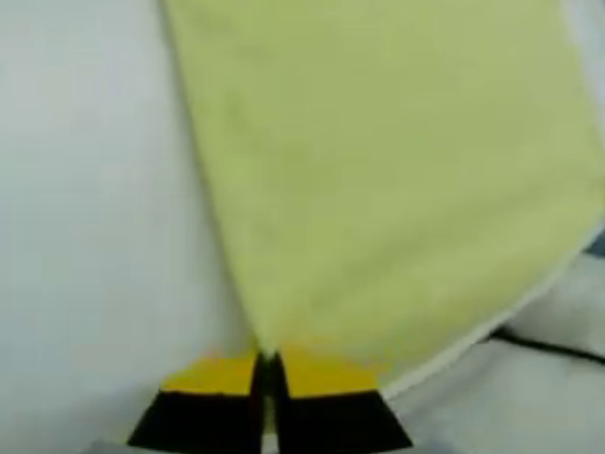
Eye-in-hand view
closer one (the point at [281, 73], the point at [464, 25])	The point at [281, 73]
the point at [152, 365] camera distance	5 inches
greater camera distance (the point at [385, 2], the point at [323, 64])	The point at [385, 2]
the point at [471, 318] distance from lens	7 inches
